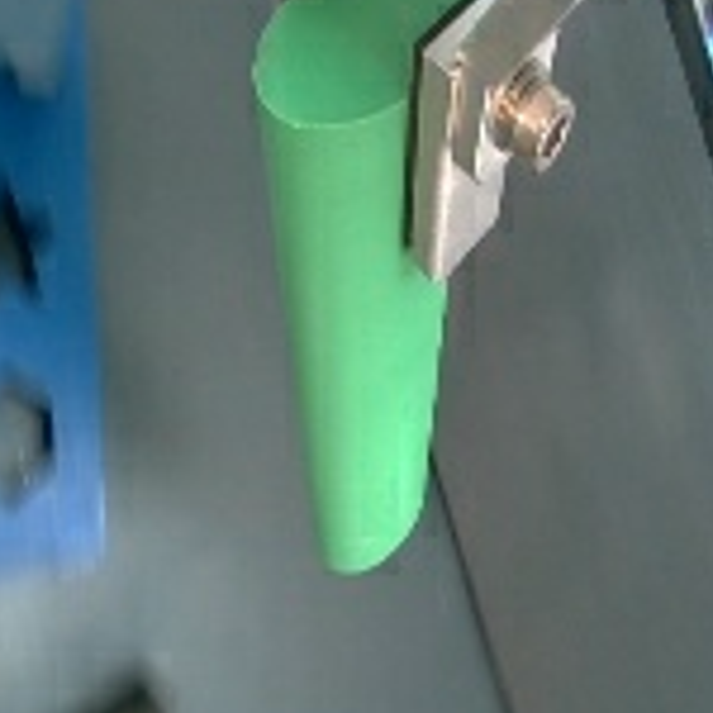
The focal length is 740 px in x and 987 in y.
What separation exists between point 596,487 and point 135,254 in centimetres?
30.2

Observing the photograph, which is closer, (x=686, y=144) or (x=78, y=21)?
(x=78, y=21)

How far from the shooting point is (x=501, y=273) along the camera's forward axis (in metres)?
0.47

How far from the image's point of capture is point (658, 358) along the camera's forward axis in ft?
1.47

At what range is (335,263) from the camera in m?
0.14

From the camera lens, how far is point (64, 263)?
363 millimetres

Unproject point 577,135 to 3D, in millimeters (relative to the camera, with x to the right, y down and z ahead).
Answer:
(133, -100, 442)

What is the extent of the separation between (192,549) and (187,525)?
0.42 inches

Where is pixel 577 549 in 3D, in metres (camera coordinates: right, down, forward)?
(0.142, 0.092, 0.481)

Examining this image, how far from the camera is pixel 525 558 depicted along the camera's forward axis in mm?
494

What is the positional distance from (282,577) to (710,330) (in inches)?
10.92

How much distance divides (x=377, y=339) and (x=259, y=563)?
308 millimetres

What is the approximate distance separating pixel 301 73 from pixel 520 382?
37.3 cm

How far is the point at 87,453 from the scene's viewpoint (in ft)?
1.18

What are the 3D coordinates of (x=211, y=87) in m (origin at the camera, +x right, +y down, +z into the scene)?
(-0.091, -0.127, 0.460)

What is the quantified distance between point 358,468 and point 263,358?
268 mm

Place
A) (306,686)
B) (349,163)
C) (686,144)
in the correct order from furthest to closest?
1. (306,686)
2. (686,144)
3. (349,163)

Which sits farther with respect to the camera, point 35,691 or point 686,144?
point 686,144

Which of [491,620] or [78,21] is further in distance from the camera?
[491,620]

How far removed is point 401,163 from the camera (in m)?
0.13

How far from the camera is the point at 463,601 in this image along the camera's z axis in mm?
512

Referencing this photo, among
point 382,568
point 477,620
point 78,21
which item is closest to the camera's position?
point 78,21

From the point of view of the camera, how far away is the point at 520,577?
49.7 cm
